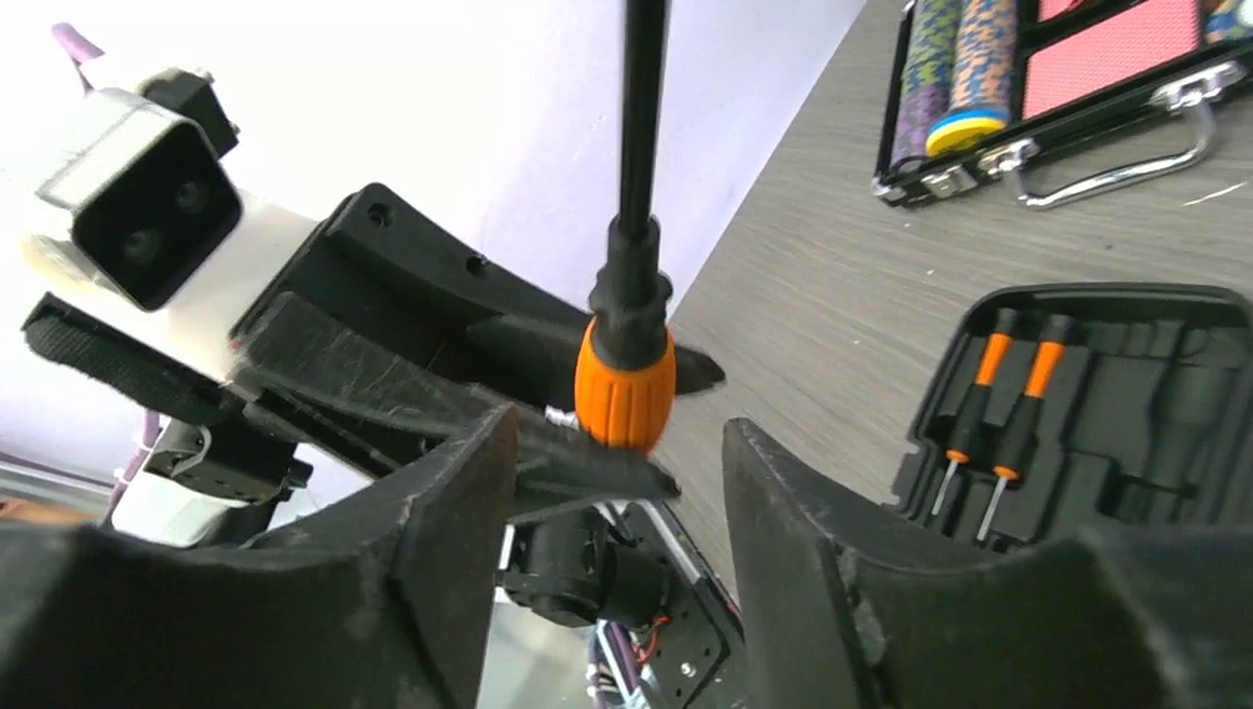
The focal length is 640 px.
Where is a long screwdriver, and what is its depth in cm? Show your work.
Position in the image: (972, 409)
Opposite edges: (935, 514), (1009, 308)
Span in pixels = √((1009 − 935)² + (514 − 308)²) = 219 px
Real span ≈ 12.8 cm
Distance = focal length × real span ÷ span in pixels = 640 × 12.8 ÷ 219 = 37.4 cm
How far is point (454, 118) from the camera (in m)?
0.646
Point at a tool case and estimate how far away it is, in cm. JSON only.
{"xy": [1137, 458], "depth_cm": 29.8}
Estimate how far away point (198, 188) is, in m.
0.170
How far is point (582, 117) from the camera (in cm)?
69.0
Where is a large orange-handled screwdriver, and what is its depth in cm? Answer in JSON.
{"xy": [624, 370], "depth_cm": 14.6}
